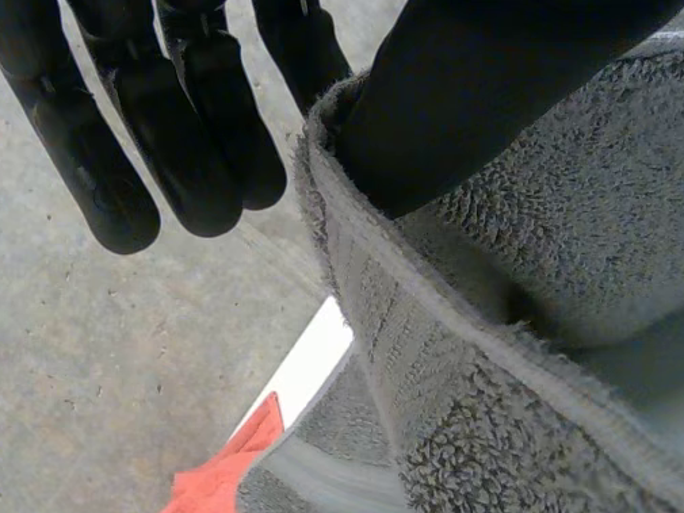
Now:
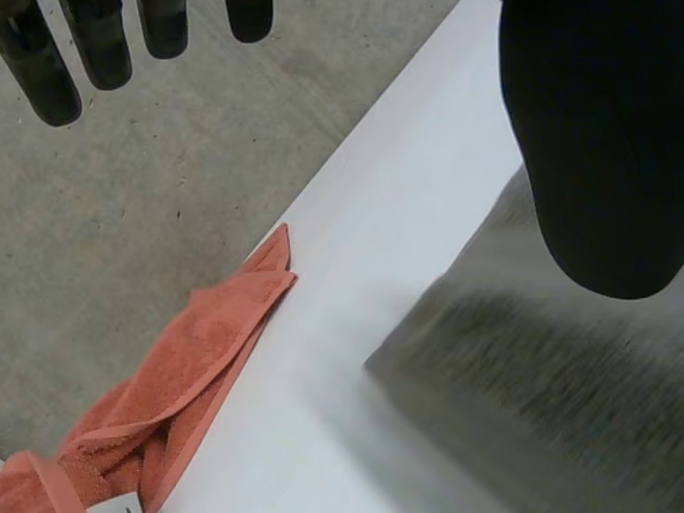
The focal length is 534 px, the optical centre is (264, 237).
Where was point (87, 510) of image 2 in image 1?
out of view
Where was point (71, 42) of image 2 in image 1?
[48, 218]
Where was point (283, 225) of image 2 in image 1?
[272, 393]
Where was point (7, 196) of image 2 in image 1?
out of view
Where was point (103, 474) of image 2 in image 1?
out of view
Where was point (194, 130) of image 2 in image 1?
[174, 297]
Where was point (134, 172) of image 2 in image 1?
[111, 345]
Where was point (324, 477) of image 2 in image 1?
out of view
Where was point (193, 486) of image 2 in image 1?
out of view
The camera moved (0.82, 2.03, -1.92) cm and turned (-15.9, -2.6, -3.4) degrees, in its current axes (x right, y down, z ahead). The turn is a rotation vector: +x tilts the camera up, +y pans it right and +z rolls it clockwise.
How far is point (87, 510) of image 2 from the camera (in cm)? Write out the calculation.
Match in image 1: out of view, so can't triangulate
Depth by eye ≈ 33.1 cm
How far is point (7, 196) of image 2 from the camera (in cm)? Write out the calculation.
Match in image 1: out of view, so can't triangulate
Depth by eye ≈ 60.4 cm
